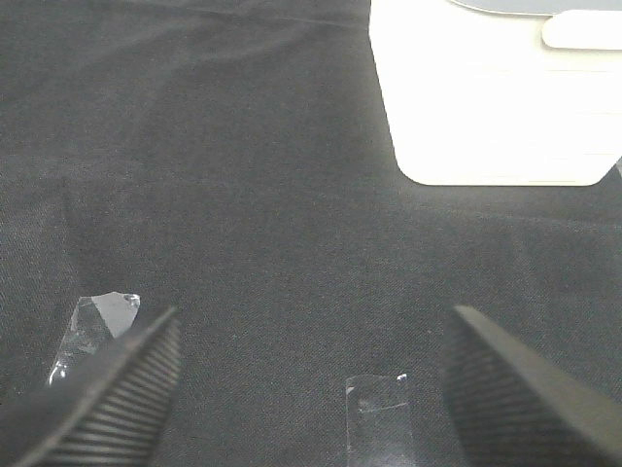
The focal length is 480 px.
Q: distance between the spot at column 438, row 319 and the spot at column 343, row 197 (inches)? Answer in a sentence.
A straight line from the spot at column 438, row 319 to the spot at column 343, row 197 would be 5.8 inches long.
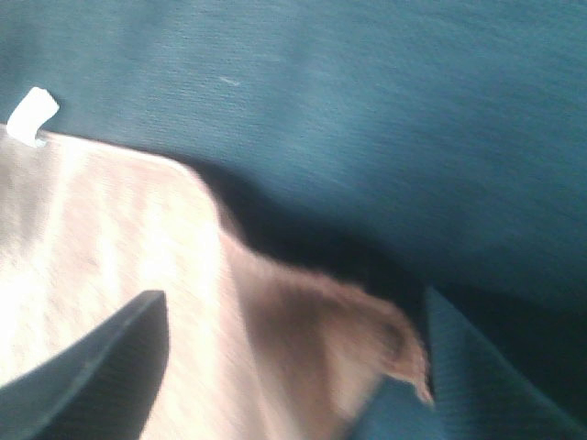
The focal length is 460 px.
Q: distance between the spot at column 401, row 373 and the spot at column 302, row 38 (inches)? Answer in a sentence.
A straight line from the spot at column 401, row 373 to the spot at column 302, row 38 would be 3.7 inches long.
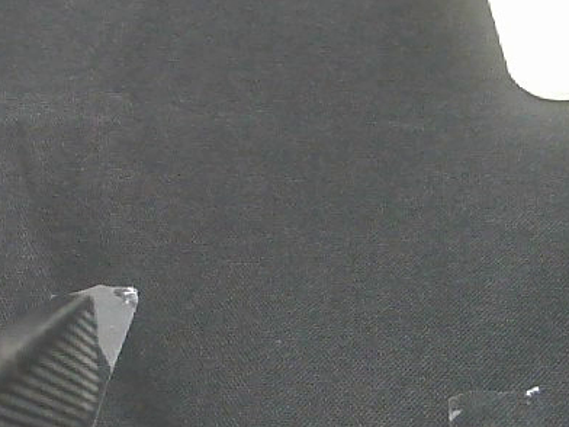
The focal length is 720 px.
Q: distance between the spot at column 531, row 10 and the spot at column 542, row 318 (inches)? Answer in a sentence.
A straight line from the spot at column 531, row 10 to the spot at column 542, row 318 would be 7.2 inches long.
